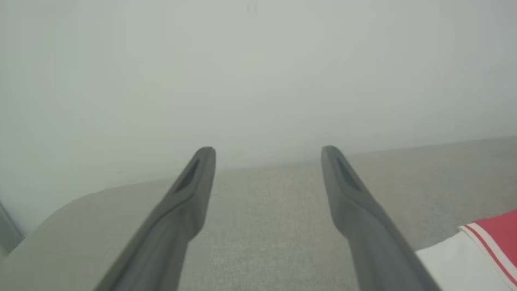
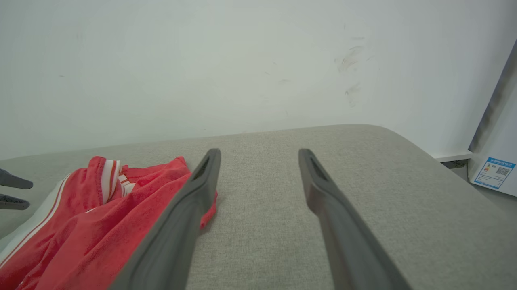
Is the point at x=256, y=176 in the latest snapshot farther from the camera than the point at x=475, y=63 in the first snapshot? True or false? false
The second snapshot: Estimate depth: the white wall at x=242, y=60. 0.549m
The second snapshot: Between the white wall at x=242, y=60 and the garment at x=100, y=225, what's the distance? 0.498m
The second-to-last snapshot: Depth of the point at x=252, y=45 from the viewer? 0.546m
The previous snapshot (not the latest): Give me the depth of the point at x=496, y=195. 0.300m
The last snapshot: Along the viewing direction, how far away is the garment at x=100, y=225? 0.164m
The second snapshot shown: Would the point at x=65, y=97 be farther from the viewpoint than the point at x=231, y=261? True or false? true
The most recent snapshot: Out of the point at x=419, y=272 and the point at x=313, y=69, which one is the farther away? the point at x=313, y=69
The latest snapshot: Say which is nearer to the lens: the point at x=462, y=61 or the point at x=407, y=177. the point at x=407, y=177
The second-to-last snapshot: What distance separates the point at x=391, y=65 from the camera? 0.560m
